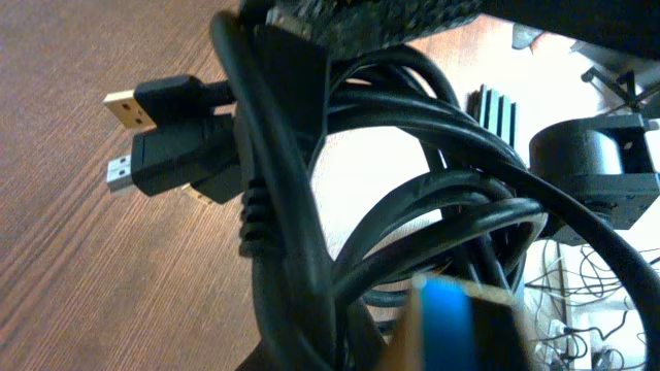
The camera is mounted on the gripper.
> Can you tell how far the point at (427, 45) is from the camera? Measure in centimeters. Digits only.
48.0
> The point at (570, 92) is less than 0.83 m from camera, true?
No
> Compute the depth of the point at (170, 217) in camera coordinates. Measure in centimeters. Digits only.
28.5
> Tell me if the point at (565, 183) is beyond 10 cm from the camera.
Yes
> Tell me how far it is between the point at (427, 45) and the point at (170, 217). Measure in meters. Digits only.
0.409
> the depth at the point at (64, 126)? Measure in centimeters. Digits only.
28.6
